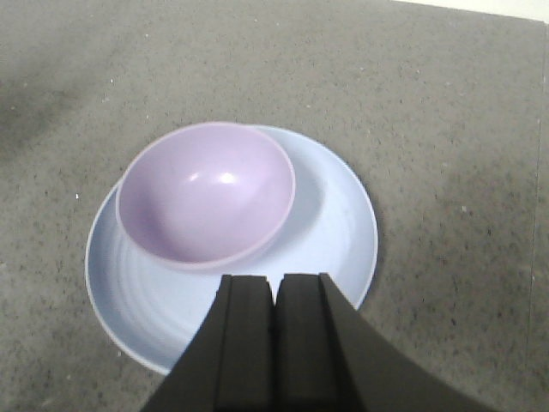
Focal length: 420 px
Camera-to-pixel (182, 184) range? Answer in a sentence.
Answer:
Measured from the camera, pixel (182, 184) is 0.366 m away.
Say the depth of pixel (149, 119). Answer in a sentence.
Answer:
Along the camera's viewing axis, pixel (149, 119) is 0.447 m out.
is pixel (387, 145) behind pixel (450, 17) depth-wise
Answer:
No.
Which sits closer to the camera, pixel (133, 108) or pixel (177, 298), in this frame? Answer in a sentence.
Answer:
In the comparison between pixel (133, 108) and pixel (177, 298), the closer to the camera is pixel (177, 298).
How far is pixel (404, 148) from where the picture was taken? Answer in a sentence.
Answer:
The depth of pixel (404, 148) is 0.403 m.
